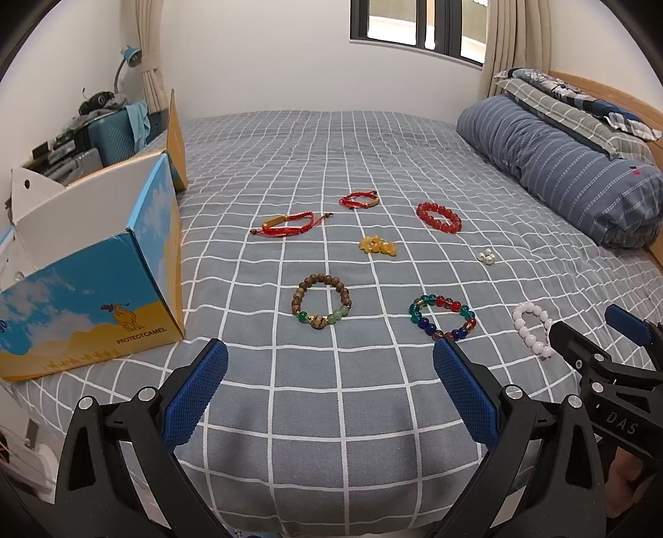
* **camera depth of the spot at pixel [511, 432]:** 4.5 cm
* **the spot at pixel [138, 409]-to-spot at pixel [452, 383] depth gap:** 3.5 cm
* **estimated depth of the spot at pixel [272, 473]:** 12.3 cm
* **the spot at pixel [344, 171] distance to camera:** 53.8 cm
* **camera depth of the spot at pixel [248, 72]:** 90.7 cm
